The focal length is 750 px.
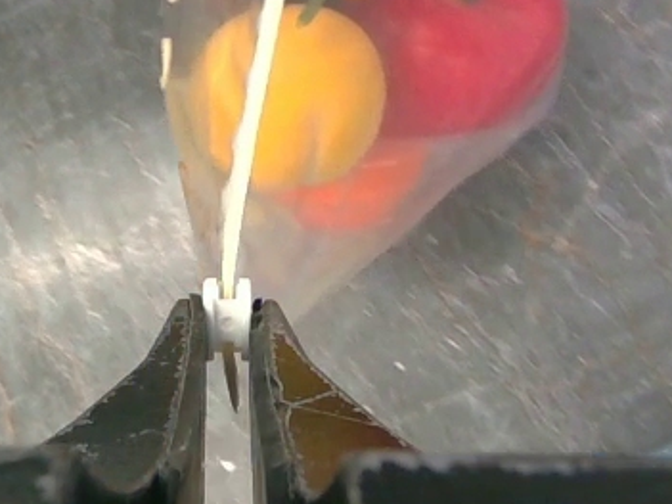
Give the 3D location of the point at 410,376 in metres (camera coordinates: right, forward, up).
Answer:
(0.034, 0.366, -0.059)

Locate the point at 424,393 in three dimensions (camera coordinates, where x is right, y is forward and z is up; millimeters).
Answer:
(40, 365, -67)

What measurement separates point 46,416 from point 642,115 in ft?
1.083

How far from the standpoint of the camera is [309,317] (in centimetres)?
37.1

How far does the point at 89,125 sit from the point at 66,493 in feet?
1.261

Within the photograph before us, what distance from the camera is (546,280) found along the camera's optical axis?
1.209 ft

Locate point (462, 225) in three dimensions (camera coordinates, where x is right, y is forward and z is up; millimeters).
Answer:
(60, 373, 13)

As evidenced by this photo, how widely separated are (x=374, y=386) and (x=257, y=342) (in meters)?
0.251

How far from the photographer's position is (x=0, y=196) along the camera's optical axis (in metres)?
0.386

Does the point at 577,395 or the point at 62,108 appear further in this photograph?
the point at 62,108

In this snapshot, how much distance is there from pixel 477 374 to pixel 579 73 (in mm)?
155

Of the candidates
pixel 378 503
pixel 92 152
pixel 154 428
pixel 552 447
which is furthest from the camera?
pixel 92 152

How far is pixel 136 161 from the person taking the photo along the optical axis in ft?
1.263

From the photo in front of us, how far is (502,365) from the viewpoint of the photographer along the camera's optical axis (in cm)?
36.5

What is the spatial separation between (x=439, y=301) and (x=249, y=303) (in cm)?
24.2

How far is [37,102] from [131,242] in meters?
0.097

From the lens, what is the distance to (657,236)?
1.210 ft

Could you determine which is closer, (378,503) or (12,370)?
(378,503)

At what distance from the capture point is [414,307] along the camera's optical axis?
1.213 feet

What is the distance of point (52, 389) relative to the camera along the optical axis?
1.223 feet

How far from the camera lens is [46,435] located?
1.214 feet

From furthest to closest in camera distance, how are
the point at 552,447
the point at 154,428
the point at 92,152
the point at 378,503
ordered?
the point at 92,152, the point at 552,447, the point at 154,428, the point at 378,503

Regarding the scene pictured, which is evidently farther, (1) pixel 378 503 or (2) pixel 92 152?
(2) pixel 92 152
